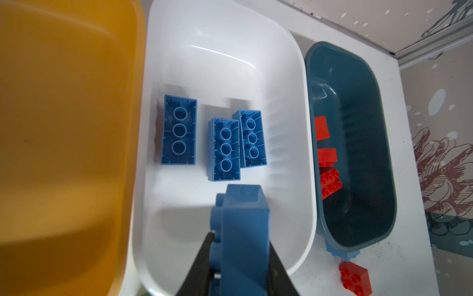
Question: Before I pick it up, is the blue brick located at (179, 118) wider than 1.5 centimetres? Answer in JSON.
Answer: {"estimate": true}

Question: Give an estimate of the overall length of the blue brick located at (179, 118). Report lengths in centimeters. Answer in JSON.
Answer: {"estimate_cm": 6.3}

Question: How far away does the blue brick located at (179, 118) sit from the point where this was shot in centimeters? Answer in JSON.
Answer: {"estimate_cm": 17.0}

